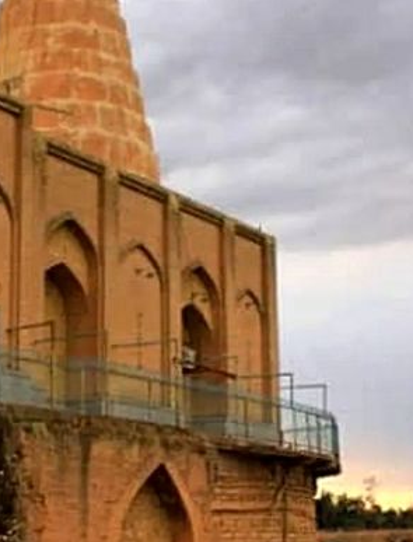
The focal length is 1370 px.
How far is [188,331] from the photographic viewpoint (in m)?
22.8

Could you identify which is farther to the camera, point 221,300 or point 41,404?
point 221,300

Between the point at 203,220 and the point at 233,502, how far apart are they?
6516 mm

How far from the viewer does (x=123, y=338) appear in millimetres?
20132

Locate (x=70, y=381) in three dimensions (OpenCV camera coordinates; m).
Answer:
(-1.86, 1.52, 18.79)

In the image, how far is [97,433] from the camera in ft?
47.0

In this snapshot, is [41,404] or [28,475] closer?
[28,475]

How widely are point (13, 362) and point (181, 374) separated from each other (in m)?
4.76

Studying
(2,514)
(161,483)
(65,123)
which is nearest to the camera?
(2,514)

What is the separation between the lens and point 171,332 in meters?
21.1

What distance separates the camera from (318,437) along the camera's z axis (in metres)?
20.2

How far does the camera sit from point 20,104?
18026mm

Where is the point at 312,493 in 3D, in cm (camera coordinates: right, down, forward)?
(153, 321, 2001)

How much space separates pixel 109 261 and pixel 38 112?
3.35m

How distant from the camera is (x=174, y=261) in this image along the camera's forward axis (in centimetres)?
2128

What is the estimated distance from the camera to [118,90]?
2252cm

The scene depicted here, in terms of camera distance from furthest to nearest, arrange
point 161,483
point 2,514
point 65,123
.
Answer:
point 65,123
point 161,483
point 2,514

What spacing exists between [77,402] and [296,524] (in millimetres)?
3530

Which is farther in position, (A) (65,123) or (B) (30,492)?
(A) (65,123)

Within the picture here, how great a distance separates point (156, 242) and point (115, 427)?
6817 millimetres

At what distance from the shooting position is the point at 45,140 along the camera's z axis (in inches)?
732

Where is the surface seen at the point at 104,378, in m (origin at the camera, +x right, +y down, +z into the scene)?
(-1.41, 1.49, 18.90)

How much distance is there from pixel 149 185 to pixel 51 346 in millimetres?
3396
